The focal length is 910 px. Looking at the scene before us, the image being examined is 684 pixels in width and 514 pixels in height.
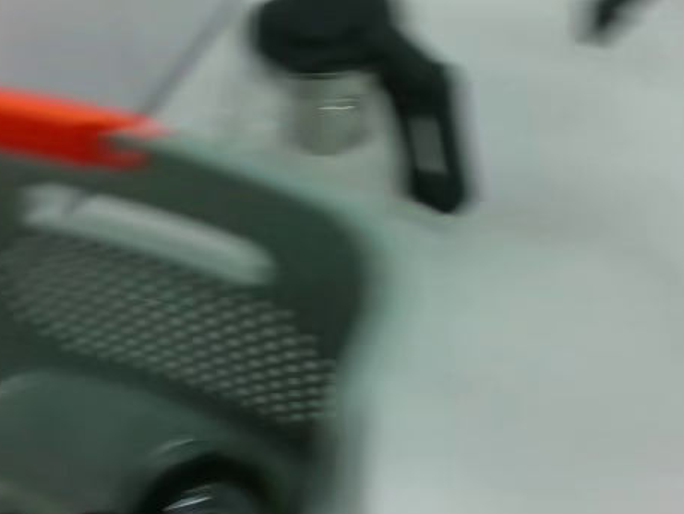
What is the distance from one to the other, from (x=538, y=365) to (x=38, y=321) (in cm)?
25.7

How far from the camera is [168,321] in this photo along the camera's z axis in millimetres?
412

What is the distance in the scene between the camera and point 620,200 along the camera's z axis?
549 millimetres

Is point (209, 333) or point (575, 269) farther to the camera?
point (575, 269)

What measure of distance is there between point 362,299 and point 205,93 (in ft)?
1.125

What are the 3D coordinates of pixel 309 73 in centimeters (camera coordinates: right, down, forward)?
(-1.7, -9.6, 48.2)

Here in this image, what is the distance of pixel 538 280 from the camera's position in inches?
20.36

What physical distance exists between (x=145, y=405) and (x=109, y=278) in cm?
9.8

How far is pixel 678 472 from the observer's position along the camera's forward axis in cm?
44.2

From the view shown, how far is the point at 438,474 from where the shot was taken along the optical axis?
1.467ft

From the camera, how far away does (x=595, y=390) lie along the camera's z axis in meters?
0.472

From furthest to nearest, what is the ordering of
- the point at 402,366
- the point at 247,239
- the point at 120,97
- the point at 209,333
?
the point at 120,97, the point at 402,366, the point at 209,333, the point at 247,239

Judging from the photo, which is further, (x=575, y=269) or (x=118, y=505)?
(x=575, y=269)

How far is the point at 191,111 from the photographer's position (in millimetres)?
615

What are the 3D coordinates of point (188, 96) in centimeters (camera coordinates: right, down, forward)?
(-10.5, -11.1, 62.4)

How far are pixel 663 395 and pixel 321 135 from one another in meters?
0.242

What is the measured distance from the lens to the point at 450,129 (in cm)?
48.0

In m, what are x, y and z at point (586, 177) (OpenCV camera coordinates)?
(0.146, -0.048, 0.562)

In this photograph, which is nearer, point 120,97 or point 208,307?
point 208,307

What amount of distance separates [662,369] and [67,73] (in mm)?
366

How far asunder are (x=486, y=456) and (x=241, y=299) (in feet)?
0.515

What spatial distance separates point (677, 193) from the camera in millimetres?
551

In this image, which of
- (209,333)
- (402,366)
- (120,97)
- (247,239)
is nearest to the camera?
(247,239)
